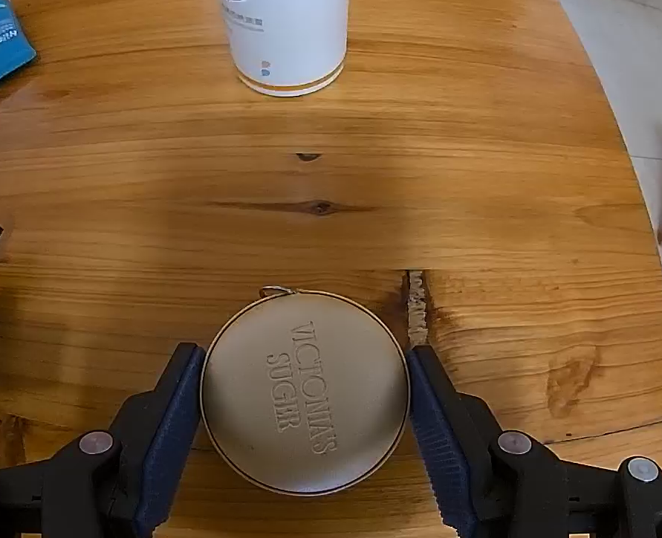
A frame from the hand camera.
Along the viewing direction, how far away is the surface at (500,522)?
About 6.6 cm.
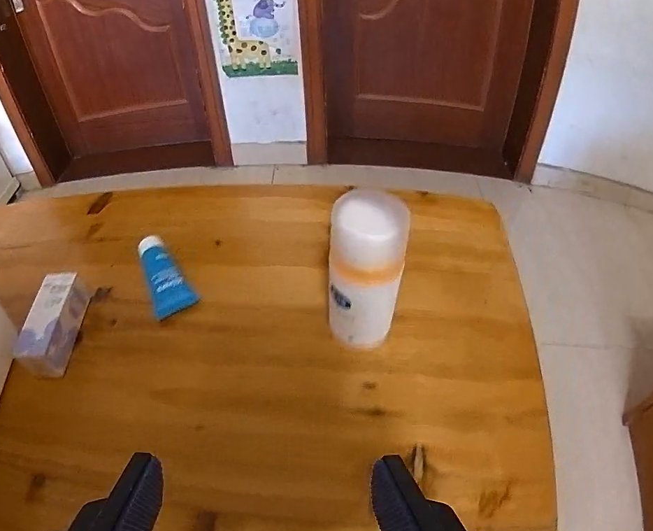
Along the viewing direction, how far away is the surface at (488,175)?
About 164.5 cm.
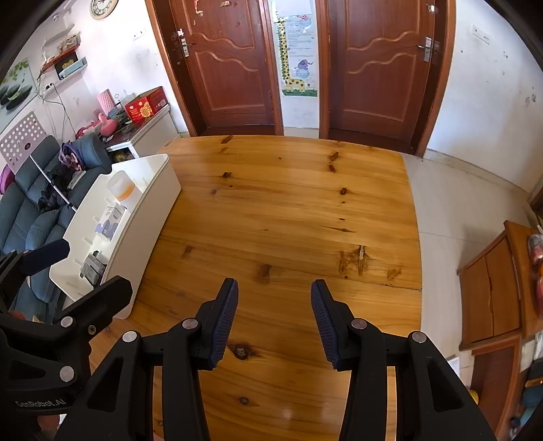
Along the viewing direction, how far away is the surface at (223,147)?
About 47.2 cm.
